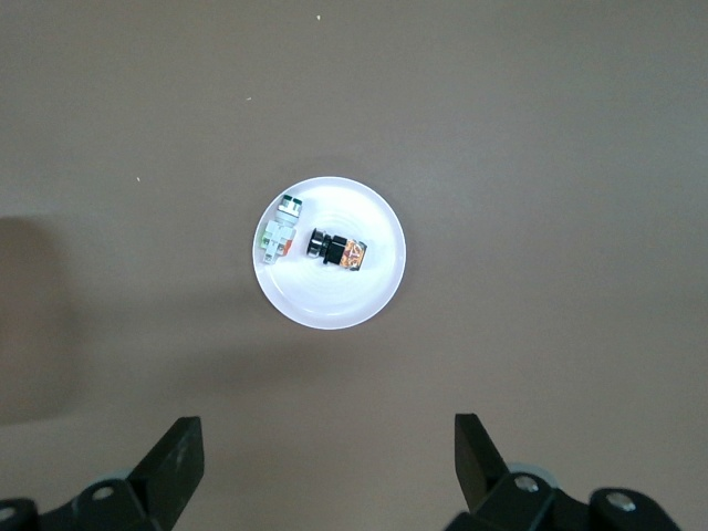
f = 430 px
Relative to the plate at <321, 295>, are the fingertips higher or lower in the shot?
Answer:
Lower
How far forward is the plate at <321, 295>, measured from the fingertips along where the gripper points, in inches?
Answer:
About 14.6 inches
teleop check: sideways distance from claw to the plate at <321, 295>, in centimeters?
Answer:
3.0 centimeters left
